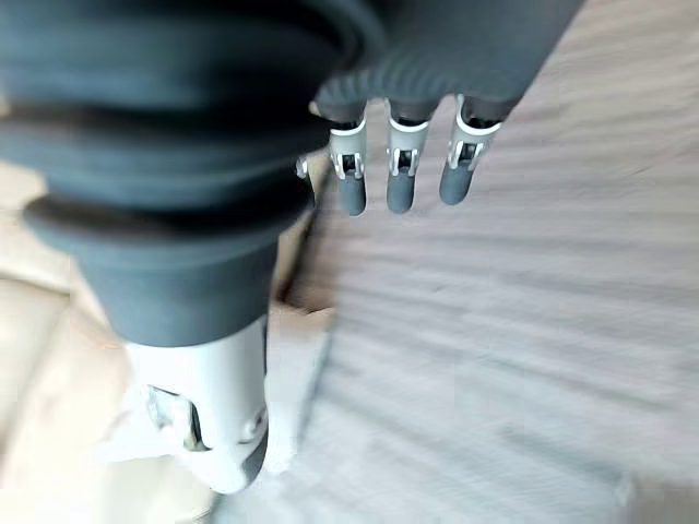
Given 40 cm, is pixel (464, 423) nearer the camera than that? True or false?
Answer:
false
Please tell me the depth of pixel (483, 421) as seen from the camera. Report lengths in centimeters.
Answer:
60.1 cm
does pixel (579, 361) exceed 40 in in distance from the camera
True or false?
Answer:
false
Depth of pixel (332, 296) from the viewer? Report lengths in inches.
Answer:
34.9 in
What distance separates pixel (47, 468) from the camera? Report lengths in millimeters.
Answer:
668 mm
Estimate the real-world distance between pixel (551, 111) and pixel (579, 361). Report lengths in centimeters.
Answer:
49.7 cm
